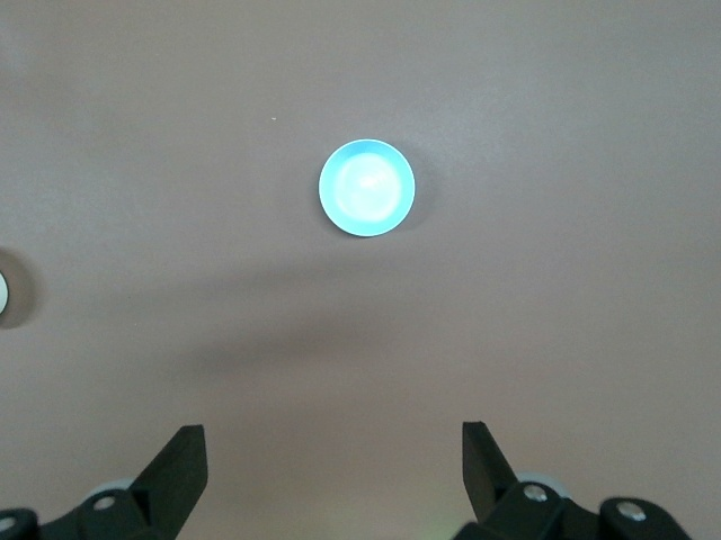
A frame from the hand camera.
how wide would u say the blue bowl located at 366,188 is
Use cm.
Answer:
12.5 cm
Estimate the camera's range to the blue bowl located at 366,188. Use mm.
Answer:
580 mm
